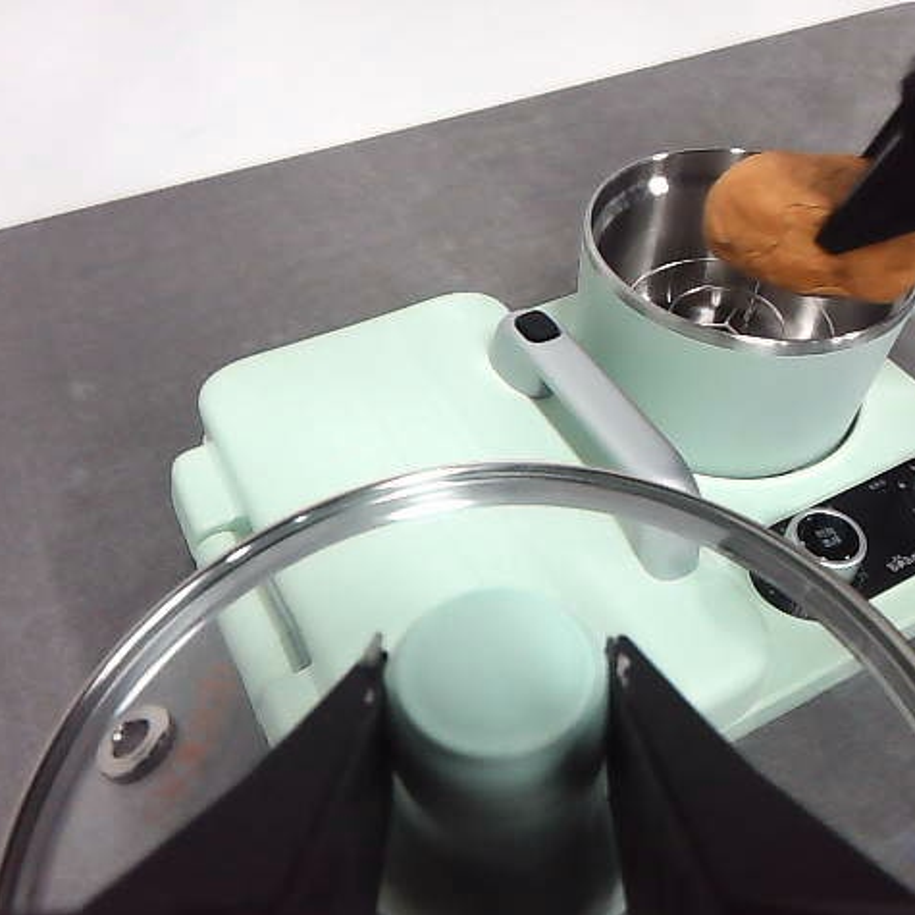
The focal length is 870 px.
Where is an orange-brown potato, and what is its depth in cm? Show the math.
Position in the image: (767, 207)
Endpoints: (810, 294), (826, 154)
Span in pixels = sqrt((826 - 810)^2 + (294 - 154)^2) = 141 px
Real span ≈ 6.1 cm
Distance = focal length * real span / span in pixels = 870 * 6.1 / 141 = 37.6 cm
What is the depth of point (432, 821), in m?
0.11
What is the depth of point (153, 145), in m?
0.66
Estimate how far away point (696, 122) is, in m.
0.77
